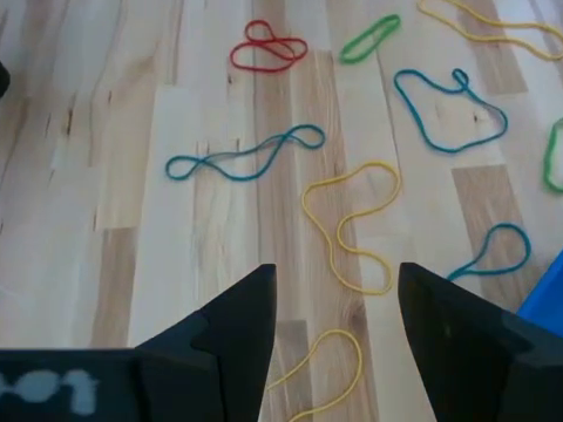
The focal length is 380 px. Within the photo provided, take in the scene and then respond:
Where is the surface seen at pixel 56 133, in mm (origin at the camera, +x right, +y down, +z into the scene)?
(-210, -73, 370)

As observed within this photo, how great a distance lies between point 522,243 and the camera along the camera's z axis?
28.1 cm

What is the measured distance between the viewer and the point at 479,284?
10.70 inches

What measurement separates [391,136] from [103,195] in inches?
10.04

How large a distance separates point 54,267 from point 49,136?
0.438 ft

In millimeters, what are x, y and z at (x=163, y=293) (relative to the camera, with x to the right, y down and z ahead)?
(-89, 63, 294)

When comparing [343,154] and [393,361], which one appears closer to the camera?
[393,361]

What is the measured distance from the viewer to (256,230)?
0.308 metres

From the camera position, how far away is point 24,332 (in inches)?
11.54

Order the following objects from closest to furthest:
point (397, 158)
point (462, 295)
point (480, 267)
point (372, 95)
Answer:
point (462, 295) < point (480, 267) < point (397, 158) < point (372, 95)

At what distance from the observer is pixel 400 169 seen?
318 mm

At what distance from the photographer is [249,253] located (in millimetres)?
300

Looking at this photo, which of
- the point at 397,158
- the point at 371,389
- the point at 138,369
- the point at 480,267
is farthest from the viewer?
the point at 397,158

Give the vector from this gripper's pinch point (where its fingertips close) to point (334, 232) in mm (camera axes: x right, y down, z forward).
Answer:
(25, -3, 192)

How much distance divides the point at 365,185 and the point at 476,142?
107 millimetres

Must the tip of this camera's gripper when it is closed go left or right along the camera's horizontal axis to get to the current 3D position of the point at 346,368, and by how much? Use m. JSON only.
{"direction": "right", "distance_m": 0.028}

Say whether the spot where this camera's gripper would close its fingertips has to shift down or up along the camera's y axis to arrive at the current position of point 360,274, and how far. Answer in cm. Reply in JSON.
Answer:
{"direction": "down", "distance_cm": 2.8}

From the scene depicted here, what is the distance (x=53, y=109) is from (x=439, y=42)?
387 mm

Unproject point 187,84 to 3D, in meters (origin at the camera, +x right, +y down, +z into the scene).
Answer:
(-0.092, -0.124, 0.380)

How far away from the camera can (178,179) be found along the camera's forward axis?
33.5cm

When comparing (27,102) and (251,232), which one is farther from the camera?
(27,102)

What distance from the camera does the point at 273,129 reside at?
34.7 centimetres

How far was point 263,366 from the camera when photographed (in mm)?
88

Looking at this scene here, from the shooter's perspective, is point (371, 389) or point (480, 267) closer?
point (371, 389)

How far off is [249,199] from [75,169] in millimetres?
162

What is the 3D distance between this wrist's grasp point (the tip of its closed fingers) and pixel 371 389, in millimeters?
180

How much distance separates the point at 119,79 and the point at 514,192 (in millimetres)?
384
